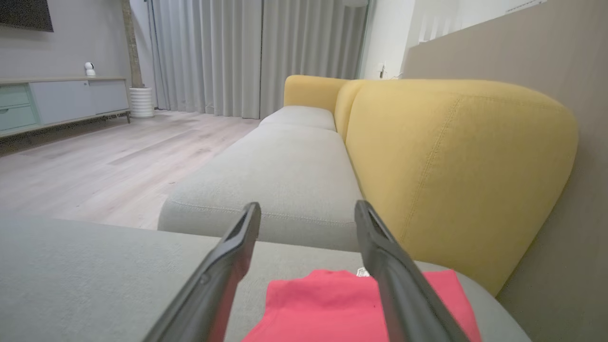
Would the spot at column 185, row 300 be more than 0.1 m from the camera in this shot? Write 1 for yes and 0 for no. 0
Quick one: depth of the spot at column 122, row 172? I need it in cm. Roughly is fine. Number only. 149
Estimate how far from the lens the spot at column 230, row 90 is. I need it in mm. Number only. 3538
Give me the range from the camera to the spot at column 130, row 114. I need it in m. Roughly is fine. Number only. 2.90
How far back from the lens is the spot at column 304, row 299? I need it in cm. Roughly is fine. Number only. 26
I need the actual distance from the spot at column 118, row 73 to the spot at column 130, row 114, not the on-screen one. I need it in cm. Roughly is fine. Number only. 52
